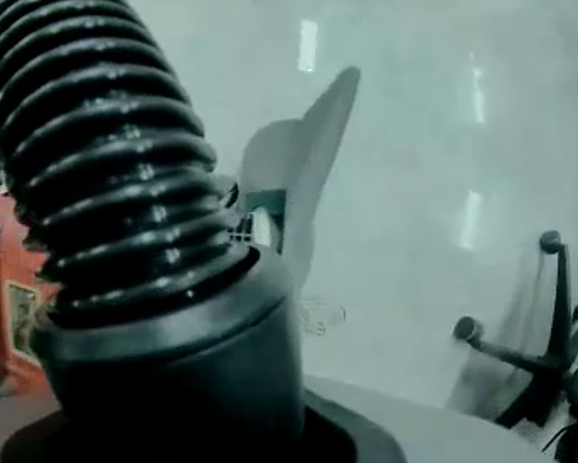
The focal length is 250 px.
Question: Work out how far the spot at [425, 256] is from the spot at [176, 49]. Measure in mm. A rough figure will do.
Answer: Between the spot at [425, 256] and the spot at [176, 49], the distance is 813 mm.

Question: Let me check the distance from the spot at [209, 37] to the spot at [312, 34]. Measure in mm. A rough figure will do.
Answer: A string stretched from the spot at [209, 37] to the spot at [312, 34] would measure 264 mm.

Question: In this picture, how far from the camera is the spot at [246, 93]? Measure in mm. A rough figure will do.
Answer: The scene depth at the spot at [246, 93] is 577 mm.

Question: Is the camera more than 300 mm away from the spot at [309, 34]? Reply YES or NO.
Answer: YES

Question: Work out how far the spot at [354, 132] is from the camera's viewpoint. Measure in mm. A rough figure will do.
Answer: From where the picture was taken, the spot at [354, 132] is about 610 mm away.

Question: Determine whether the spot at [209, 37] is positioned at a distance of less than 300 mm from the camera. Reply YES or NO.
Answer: NO

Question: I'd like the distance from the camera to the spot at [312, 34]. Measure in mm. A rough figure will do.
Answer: From the viewpoint of this photo, the spot at [312, 34] is 599 mm away.

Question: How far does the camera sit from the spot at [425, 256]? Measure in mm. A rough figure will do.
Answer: The spot at [425, 256] lies at roughly 633 mm from the camera.

